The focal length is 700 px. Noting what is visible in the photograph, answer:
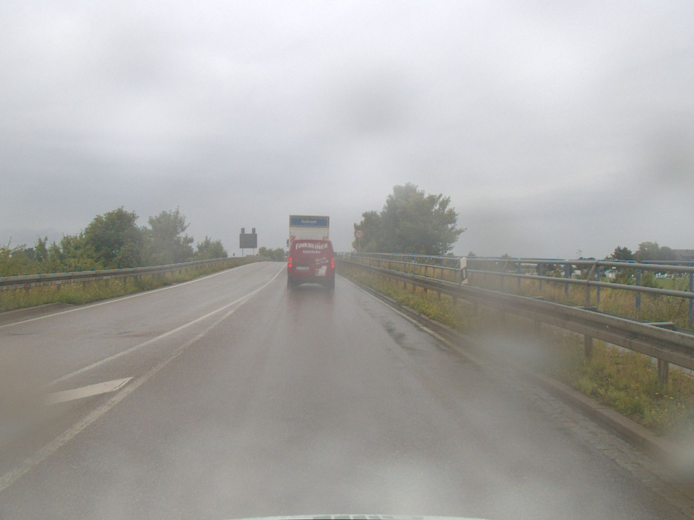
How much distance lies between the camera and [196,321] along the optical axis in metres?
15.0

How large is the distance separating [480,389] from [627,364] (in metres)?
1.86

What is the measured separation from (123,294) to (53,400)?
16559mm

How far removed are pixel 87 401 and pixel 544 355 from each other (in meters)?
5.63

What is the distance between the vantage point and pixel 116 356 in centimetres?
1036

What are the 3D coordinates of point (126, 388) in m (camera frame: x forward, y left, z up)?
(7.85, 2.49, -1.38)

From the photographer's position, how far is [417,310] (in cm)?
1763

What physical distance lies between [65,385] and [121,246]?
34975 millimetres

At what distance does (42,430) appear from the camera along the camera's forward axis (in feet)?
19.9

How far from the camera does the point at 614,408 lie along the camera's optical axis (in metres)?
6.62

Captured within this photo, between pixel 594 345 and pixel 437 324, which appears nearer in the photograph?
pixel 594 345

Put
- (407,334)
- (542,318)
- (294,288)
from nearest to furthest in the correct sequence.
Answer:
(542,318) < (407,334) < (294,288)

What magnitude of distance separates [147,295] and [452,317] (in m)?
12.5

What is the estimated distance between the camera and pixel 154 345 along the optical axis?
1144cm

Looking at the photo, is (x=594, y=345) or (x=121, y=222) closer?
(x=594, y=345)

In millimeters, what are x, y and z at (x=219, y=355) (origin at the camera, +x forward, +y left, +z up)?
(10229, 1866, -1327)

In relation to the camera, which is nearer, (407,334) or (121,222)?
(407,334)

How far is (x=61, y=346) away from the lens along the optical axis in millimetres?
11310

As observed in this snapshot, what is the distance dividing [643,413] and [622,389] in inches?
35.6

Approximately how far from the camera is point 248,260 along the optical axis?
75.5m

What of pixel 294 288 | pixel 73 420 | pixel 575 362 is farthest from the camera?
pixel 294 288

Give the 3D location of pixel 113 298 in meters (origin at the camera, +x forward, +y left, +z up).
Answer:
(22.03, 7.40, -1.17)

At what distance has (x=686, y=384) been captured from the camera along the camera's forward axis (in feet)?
23.5
